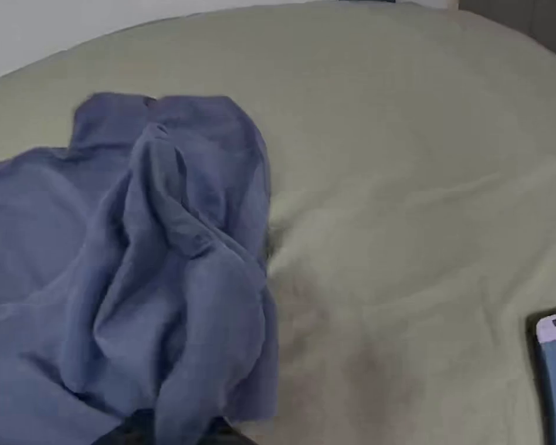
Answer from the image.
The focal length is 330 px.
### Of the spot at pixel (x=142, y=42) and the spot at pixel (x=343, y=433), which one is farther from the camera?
spot at pixel (x=142, y=42)

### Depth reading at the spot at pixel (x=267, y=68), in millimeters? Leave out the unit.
446

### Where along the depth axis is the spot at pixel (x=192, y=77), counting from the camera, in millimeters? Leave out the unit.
442

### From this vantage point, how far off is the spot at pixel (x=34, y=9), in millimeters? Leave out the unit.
673

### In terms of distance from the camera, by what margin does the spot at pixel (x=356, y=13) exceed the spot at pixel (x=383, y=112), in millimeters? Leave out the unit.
337

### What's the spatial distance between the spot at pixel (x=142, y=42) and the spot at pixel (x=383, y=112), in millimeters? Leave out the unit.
545

